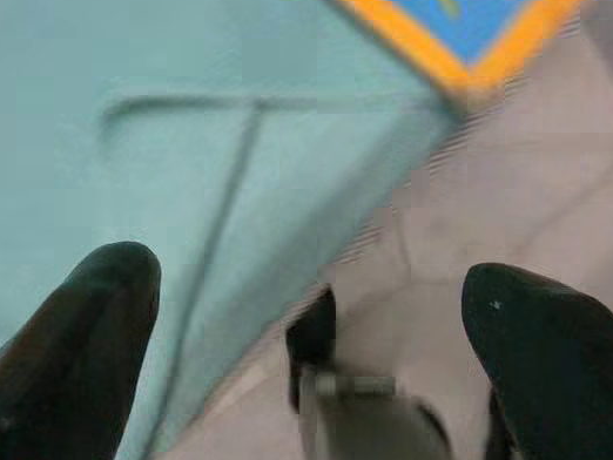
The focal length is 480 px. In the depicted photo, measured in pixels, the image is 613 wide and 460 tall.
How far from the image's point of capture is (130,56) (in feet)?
0.647

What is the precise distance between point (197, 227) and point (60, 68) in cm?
8.8

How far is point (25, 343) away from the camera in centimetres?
6.2

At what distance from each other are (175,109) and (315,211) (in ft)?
0.238

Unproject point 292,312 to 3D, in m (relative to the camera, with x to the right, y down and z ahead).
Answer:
(-0.007, 0.041, 0.234)

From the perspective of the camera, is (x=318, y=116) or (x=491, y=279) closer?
(x=491, y=279)

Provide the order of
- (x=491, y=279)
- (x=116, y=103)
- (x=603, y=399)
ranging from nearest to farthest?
(x=603, y=399) → (x=491, y=279) → (x=116, y=103)

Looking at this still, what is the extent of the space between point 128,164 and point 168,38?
55 mm

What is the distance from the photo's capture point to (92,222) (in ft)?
0.646

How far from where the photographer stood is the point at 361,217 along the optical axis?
0.731ft

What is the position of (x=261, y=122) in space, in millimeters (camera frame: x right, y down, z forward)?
(-19, -45, 201)

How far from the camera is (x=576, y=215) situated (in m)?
0.644

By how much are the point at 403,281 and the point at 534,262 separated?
0.587 ft

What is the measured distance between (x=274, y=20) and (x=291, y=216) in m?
0.082

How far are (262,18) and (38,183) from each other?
117 mm

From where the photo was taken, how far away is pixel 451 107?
0.204 meters

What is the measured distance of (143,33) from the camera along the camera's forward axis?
19.8cm

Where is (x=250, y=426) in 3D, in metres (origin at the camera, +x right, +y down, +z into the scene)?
(-0.073, 0.258, 0.612)

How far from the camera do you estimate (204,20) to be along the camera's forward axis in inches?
7.82

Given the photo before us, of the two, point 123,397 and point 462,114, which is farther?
point 462,114

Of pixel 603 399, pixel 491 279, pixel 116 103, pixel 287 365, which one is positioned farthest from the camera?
pixel 287 365

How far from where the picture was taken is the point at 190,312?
20.3 cm

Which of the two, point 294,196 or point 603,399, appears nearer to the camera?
point 603,399
